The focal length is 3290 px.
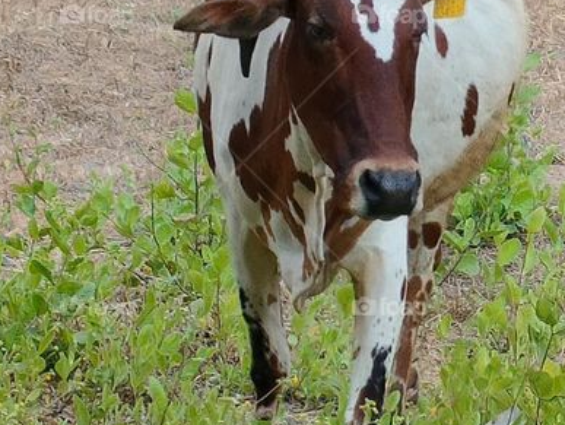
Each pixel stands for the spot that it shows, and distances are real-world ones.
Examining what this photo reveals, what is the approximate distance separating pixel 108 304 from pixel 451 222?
171cm

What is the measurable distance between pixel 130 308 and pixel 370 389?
8.55 feet

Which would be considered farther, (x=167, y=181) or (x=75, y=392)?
(x=167, y=181)

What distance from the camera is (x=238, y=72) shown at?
7545 mm

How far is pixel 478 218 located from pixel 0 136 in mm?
2525

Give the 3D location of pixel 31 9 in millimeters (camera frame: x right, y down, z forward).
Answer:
(-1212, -980, 15869)

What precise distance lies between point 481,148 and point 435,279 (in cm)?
164

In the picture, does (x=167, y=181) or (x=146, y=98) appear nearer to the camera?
(x=167, y=181)

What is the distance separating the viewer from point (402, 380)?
26.3 feet

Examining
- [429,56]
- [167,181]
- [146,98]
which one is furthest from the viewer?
[146,98]

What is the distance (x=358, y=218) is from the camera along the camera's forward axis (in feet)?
22.7

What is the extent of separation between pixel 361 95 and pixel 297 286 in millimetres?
919

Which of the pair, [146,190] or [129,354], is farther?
[146,190]

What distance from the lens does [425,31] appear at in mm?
6974

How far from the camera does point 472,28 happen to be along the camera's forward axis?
8495 millimetres

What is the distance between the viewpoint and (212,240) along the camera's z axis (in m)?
10.3

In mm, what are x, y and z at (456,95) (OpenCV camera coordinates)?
(435, -292, 8213)

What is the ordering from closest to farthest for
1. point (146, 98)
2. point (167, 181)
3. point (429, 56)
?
1. point (429, 56)
2. point (167, 181)
3. point (146, 98)

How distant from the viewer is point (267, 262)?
26.3 ft

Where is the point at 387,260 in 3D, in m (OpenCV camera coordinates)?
(0.23, 0.11, 7.33)

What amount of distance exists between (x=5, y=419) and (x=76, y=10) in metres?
8.22

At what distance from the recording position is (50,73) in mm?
14180

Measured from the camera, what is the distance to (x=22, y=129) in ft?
42.9
